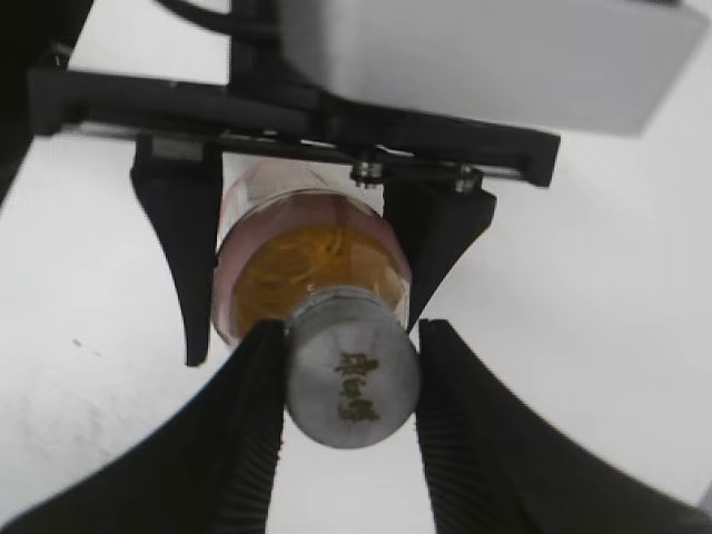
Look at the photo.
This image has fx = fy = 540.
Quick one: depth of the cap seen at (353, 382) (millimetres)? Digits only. 105
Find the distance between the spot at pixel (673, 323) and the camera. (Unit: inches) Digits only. 15.2
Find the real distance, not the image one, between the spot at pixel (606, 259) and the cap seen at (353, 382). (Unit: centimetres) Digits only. 31.1
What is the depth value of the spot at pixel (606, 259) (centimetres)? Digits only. 36.7
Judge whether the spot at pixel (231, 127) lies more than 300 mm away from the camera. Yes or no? No.
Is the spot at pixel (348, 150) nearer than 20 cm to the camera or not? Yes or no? Yes.
